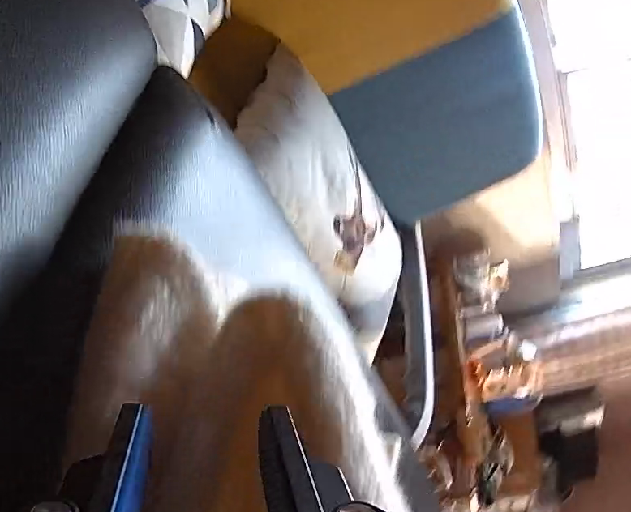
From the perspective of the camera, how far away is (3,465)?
0.111m

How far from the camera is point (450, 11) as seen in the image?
738 mm

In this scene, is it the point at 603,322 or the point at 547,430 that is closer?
the point at 603,322

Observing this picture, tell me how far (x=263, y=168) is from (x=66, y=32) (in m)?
0.447

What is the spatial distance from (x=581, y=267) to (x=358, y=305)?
127.6 centimetres

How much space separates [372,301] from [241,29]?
0.491 meters

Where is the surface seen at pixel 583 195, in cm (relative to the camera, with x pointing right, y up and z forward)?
(87.9, 20.0, 144.2)

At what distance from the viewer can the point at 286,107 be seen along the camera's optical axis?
2.217ft

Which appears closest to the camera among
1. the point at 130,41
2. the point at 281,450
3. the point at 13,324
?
the point at 281,450

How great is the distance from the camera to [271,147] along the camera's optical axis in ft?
2.092

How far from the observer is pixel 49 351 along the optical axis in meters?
0.139

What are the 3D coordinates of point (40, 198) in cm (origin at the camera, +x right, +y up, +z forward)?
(-9.2, 2.1, 15.1)

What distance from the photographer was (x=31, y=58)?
15.5 cm

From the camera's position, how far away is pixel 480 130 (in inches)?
35.95

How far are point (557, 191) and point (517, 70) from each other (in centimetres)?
68.6

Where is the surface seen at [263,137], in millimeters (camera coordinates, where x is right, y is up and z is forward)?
(-64, 155, 639)

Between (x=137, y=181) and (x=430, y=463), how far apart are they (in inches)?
55.38

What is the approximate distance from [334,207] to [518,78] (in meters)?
0.470

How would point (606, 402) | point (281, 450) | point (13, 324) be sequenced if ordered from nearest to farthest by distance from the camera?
point (281, 450) → point (13, 324) → point (606, 402)

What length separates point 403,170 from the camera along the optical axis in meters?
0.942

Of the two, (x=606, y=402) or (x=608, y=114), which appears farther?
(x=606, y=402)

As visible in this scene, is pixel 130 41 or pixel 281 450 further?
pixel 130 41

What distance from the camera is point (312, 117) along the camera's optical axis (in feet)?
2.313
